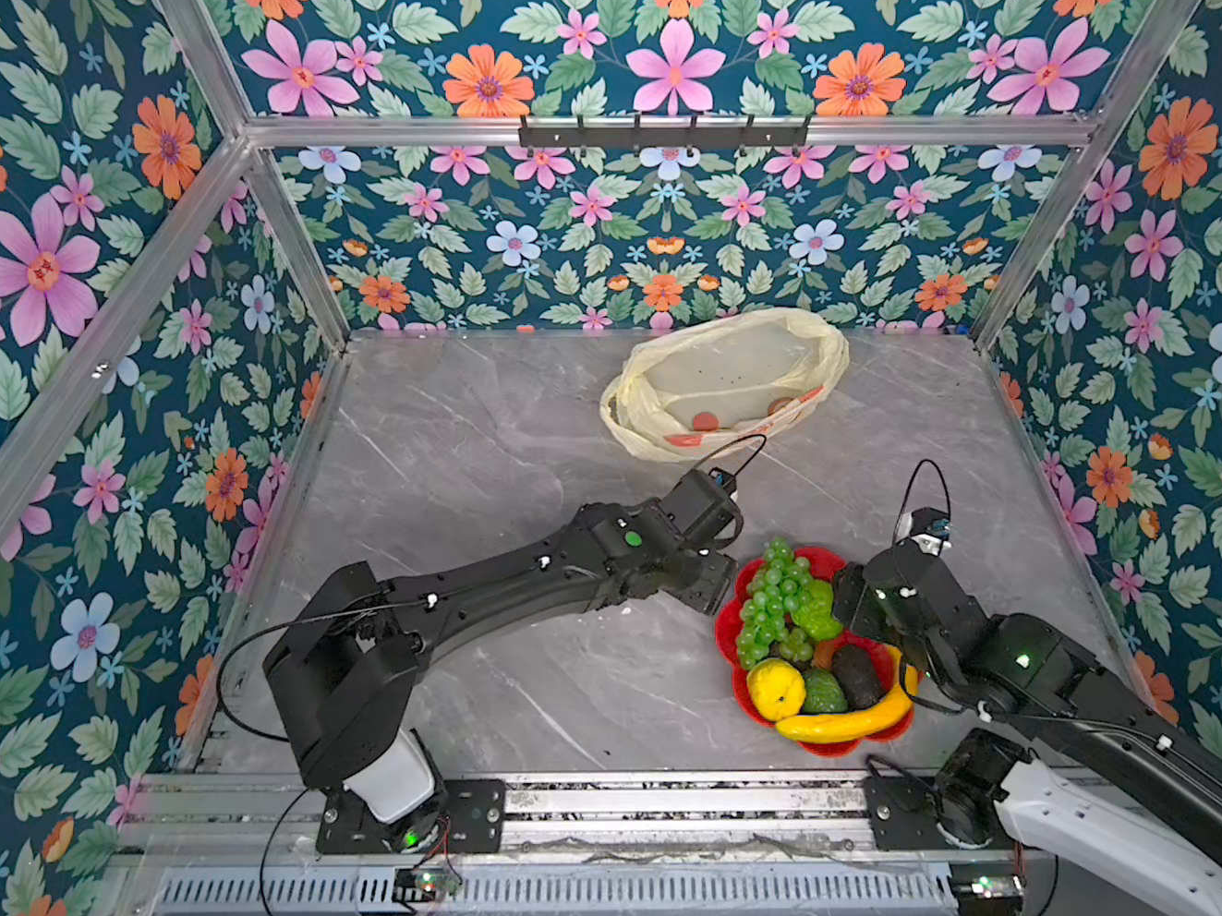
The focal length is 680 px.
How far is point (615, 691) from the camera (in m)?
0.84
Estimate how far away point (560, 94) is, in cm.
92.3
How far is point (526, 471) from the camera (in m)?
1.06
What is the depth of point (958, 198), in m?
1.06
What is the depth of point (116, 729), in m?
0.75
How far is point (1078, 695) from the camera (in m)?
0.51
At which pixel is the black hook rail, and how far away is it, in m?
(635, 136), 0.942 m
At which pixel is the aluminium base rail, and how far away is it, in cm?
(689, 818), 76.6 cm
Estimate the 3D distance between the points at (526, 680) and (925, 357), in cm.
86.0
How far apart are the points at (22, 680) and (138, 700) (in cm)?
16.6
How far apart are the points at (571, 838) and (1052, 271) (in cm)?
106.6
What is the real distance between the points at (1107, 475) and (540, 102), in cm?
96.0
